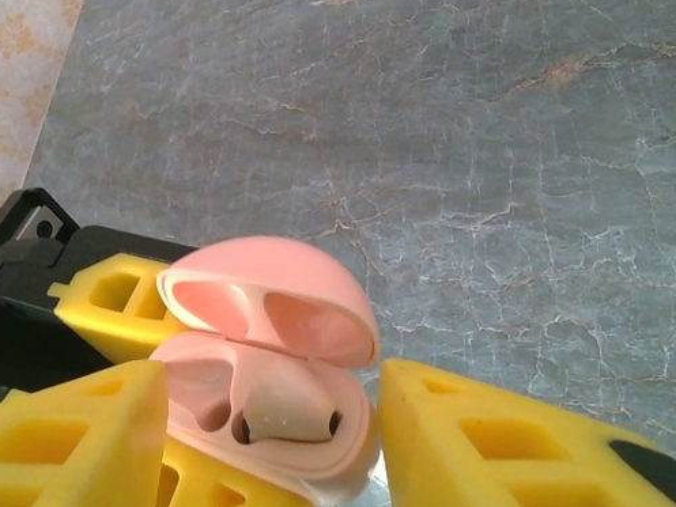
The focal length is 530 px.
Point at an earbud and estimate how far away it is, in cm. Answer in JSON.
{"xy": [290, 408], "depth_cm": 9.4}
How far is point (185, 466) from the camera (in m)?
0.098
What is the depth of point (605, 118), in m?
0.255
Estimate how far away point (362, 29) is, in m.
0.360
